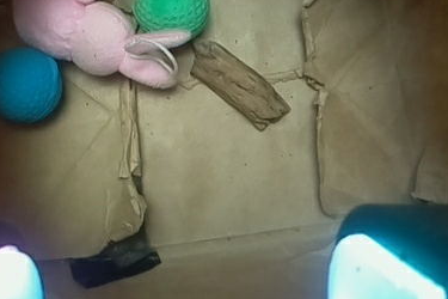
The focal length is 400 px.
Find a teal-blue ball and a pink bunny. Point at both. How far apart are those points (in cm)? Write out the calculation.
Teal-blue ball: at (26, 84), depth ≈ 19.9 cm
Pink bunny: at (83, 34), depth ≈ 19.2 cm
Offset in the image plane ≈ 3.9 cm
Depth offset = 19.9 − 19.2 = 0.7 cm
Total distance = √(offset in the image plane² + depth offset²) = √(3.9² + 0.7²) = 4.0 cm
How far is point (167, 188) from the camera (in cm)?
22.3
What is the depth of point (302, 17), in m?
0.213
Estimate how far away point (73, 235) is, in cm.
22.1
